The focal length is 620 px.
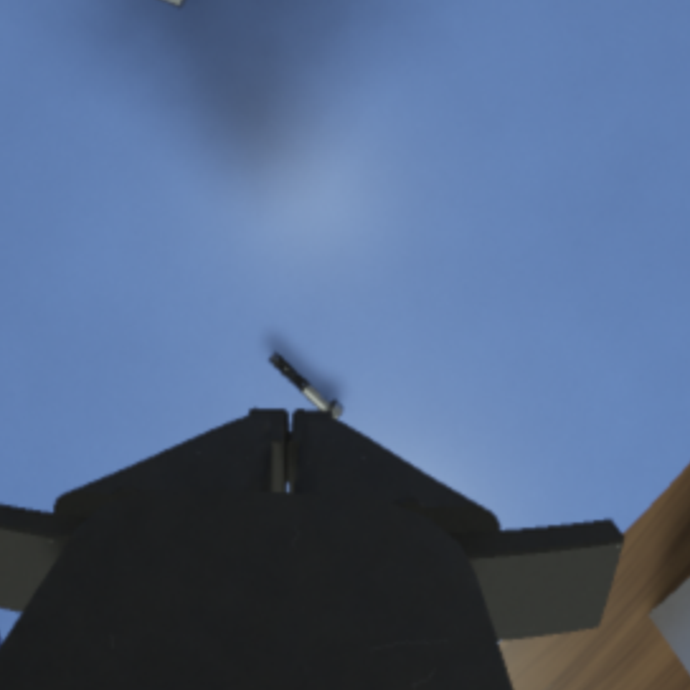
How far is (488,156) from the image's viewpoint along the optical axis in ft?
0.543

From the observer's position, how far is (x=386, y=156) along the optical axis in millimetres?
164

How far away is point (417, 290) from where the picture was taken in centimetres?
17.6

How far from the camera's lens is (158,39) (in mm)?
151

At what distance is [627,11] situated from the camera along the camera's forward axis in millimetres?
154

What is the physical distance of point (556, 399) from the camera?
18.9 centimetres

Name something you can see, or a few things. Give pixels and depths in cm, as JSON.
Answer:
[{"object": "bolt", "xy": [305, 386], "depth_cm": 17.7}]

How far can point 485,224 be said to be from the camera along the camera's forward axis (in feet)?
0.562

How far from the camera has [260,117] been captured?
0.159 metres
